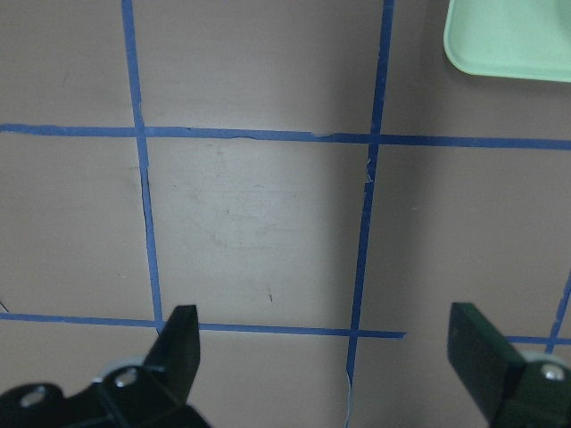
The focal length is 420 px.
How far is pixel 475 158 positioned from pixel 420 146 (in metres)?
0.06

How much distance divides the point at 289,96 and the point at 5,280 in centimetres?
40.4

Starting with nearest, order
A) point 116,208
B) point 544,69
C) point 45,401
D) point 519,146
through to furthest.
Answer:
point 45,401
point 544,69
point 519,146
point 116,208

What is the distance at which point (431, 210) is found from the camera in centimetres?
44.8

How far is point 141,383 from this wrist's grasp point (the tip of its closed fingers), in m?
0.08

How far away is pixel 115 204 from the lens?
1.503 feet

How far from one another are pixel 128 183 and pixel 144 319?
0.573 ft

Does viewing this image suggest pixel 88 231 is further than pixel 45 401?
Yes

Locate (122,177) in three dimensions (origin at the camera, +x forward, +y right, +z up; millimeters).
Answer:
(447, -182, 37)

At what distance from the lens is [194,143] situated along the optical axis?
0.43 meters

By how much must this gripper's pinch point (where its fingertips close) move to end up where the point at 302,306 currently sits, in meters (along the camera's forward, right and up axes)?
(0.337, 0.000, -0.073)

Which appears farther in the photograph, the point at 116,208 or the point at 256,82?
the point at 116,208

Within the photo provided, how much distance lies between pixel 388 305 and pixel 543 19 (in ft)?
1.08

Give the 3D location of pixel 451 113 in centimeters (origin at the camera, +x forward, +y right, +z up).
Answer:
(41.1, 15.6, 9.8)

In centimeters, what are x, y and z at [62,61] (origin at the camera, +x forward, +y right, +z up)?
(40.6, -22.5, 14.8)

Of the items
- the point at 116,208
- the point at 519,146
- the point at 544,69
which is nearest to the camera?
the point at 544,69

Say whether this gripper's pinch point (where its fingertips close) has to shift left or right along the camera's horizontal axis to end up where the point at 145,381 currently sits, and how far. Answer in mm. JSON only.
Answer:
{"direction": "left", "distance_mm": 46}

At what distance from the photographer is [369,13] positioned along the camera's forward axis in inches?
15.04

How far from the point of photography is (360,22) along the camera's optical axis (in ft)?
1.26

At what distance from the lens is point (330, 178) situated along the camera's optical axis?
1.438 feet

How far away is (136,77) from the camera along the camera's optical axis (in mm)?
409

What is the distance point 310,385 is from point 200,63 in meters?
0.41

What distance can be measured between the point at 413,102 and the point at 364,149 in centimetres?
6.5

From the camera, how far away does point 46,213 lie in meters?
0.47

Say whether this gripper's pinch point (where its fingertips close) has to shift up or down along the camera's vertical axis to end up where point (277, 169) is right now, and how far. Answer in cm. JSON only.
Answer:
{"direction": "up", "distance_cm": 8.3}

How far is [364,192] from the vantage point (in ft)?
1.45
